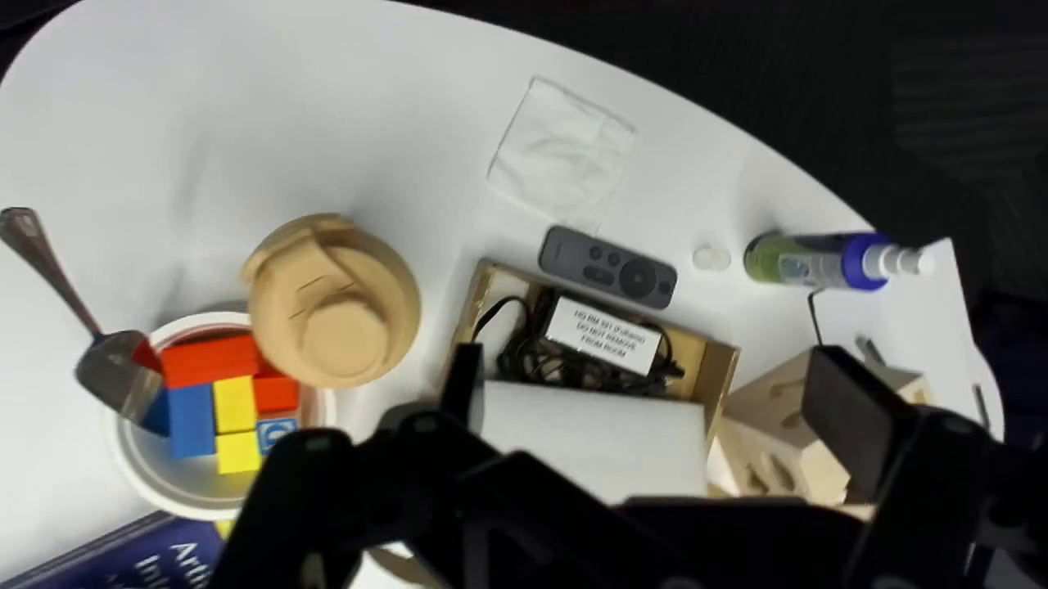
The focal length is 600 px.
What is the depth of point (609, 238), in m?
0.566
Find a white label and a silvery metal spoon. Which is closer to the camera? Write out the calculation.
White label: at (603, 335), depth ≈ 51.9 cm
Silvery metal spoon: at (110, 361), depth ≈ 42.1 cm
Compare the depths: 42.1 < 51.9
Answer: silvery metal spoon
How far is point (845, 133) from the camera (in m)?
1.484
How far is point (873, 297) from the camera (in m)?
0.641
